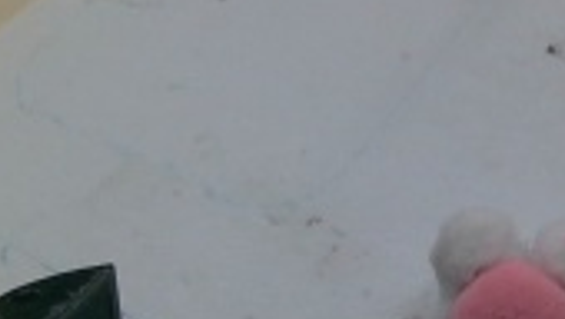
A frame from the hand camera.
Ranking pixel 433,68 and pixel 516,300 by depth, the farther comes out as pixel 433,68.
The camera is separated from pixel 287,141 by 11.0 inches.
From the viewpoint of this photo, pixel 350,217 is 9.7 inches away.
